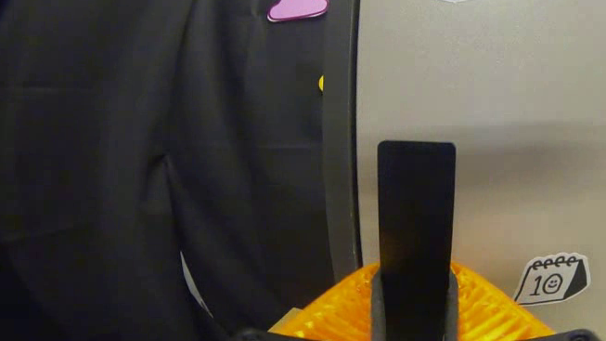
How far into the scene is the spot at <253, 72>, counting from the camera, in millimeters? 717 millimeters
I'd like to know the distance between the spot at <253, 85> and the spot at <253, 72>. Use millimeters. 34 millimeters
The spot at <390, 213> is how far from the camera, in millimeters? 109 millimeters
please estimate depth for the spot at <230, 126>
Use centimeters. 80 centimeters
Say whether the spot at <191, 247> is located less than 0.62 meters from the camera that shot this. no
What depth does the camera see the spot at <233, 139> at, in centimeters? 80 centimeters
